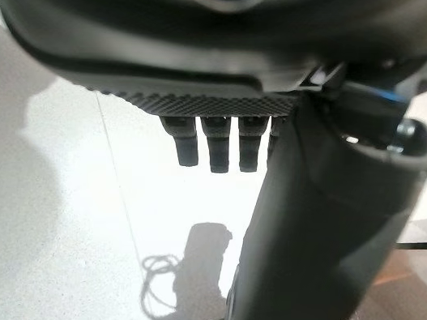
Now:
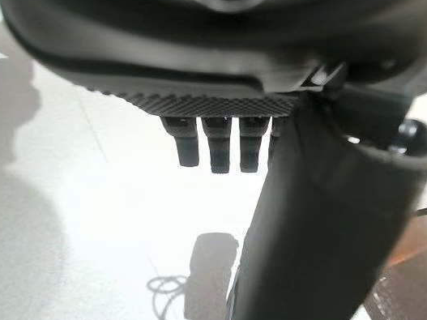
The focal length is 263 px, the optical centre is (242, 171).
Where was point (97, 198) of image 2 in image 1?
[95, 180]
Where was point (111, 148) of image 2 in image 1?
[115, 134]
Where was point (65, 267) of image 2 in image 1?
[55, 241]
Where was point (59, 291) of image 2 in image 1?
[46, 262]
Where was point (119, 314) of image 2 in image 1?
[98, 292]
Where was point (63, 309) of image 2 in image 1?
[48, 280]
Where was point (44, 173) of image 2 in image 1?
[49, 149]
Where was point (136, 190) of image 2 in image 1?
[132, 178]
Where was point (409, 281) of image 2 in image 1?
[376, 306]
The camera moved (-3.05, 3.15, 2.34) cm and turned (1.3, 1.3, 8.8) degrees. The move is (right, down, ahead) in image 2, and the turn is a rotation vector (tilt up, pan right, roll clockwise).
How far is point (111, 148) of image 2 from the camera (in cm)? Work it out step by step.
Same point in image 1: (115, 134)
Lens distortion: small
Corrected for the turn = (115, 134) rotated by (-1.3, -1.3, -8.8) degrees = (104, 160)
Parallax in y = 160 - 148 = 12 px
Pixels from centre = 160 - 171 = -11 px
Depth = (focal length × move down - pixels from centre × move ahead) / parallax = (263 × 3.15 - (-11) × 2.34) / 12 = (828.45 - (-25.74)) / 12 = 854.19 / 12 = 71.2 cm
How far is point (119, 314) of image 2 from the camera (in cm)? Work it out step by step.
Same point in image 1: (98, 292)
Lens distortion: small
Corrected for the turn = (98, 292) rotated by (-1.3, -1.3, -8.8) degrees = (110, 322)
Parallax in x = 110 - 119 = -9 px, too small to triangulate
Depth ≈ 54.2 cm
